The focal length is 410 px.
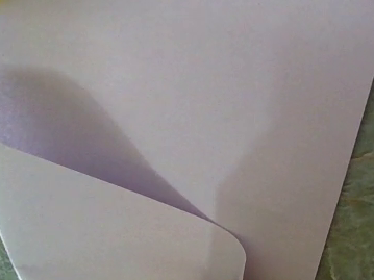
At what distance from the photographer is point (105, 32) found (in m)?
0.10

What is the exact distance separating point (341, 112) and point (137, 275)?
6.2 centimetres

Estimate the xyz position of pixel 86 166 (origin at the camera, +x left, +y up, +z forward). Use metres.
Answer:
(0.025, -0.007, 0.107)

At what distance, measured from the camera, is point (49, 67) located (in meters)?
0.11

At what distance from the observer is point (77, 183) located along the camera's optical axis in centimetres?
10.8

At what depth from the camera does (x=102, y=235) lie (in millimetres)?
106

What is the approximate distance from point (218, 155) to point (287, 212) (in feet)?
0.06

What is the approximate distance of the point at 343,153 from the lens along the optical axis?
0.08m

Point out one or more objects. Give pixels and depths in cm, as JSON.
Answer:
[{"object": "sheet", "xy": [218, 31], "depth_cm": 8.8}]

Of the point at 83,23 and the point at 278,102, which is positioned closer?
the point at 278,102

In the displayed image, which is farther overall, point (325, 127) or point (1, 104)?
point (1, 104)

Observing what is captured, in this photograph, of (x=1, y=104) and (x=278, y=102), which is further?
(x=1, y=104)

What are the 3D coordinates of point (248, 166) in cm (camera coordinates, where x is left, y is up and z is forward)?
(-1.3, -0.6, 8.7)

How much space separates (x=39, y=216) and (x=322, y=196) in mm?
76

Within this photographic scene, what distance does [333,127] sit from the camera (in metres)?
0.08

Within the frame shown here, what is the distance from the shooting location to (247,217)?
88 millimetres

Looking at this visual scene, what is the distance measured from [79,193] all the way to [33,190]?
15mm

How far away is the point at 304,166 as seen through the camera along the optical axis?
8.1cm
